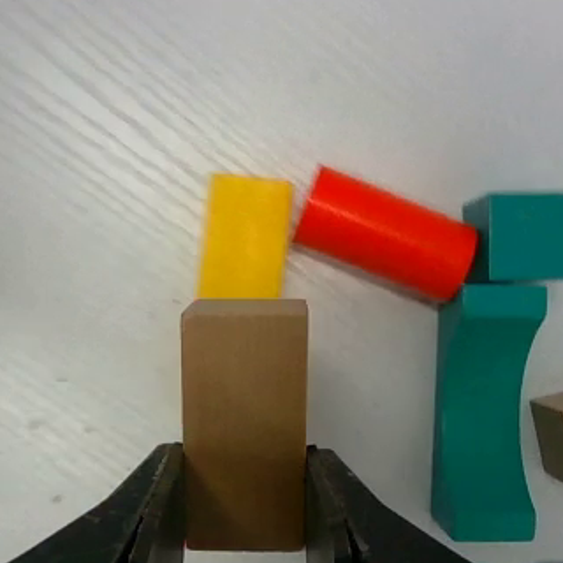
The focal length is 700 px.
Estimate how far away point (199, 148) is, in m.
0.214
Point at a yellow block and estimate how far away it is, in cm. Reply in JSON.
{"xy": [245, 236], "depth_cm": 20.4}
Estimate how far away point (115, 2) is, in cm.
21.1
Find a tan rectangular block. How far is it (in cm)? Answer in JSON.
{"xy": [245, 407], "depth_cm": 13.3}
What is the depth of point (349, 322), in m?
0.219
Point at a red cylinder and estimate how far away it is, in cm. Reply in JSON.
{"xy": [387, 236], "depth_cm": 19.5}
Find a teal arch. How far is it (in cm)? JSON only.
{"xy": [488, 407], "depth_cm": 21.0}
